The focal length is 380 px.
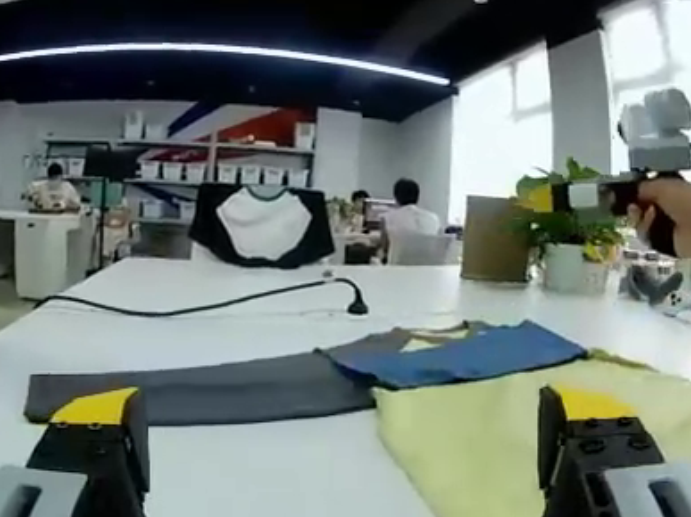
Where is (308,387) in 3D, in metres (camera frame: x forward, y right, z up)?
(0.346, -0.036, -0.125)

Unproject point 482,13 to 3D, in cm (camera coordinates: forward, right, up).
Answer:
(256.0, 119.2, 208.0)

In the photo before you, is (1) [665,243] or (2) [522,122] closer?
(1) [665,243]

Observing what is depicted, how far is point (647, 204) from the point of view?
0.798ft

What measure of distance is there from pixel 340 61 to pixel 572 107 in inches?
95.19

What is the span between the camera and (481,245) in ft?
3.535

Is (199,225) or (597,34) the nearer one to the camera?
(199,225)

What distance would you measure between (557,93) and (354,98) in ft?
10.683

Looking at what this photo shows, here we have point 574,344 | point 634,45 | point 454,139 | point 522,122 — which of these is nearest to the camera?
point 574,344

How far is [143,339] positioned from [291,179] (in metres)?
4.962

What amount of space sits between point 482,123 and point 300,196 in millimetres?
3319

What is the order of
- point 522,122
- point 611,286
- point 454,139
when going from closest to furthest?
point 611,286
point 522,122
point 454,139

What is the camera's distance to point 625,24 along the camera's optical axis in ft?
5.982

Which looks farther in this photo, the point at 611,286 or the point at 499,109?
the point at 499,109

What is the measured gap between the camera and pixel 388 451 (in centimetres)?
25.1

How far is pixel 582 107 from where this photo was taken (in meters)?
2.392

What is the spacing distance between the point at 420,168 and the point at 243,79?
2853 millimetres

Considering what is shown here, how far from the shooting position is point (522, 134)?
3.219 meters

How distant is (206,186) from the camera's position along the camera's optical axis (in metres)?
1.198

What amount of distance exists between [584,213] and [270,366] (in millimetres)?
352

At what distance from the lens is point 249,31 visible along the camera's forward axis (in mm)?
3204

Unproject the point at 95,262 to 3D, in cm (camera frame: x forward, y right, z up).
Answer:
(348.5, -275.5, -10.6)

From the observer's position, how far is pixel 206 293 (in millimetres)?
700
